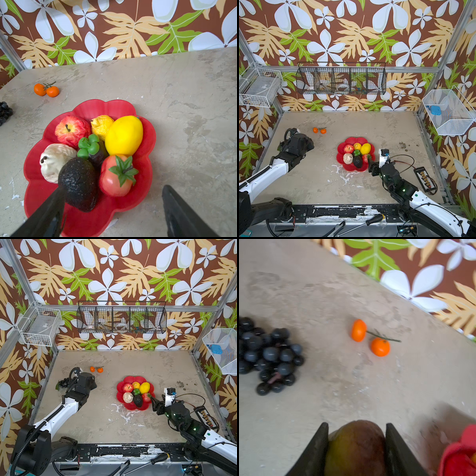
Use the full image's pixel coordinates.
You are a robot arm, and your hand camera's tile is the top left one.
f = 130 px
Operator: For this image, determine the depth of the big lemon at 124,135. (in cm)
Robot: 22.9cm
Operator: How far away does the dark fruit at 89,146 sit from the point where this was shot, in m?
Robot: 0.238m
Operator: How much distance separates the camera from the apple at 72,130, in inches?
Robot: 10.3in
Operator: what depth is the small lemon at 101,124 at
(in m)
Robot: 0.275m
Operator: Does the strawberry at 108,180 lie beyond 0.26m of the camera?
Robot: No
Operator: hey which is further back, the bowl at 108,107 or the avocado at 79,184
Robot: The bowl
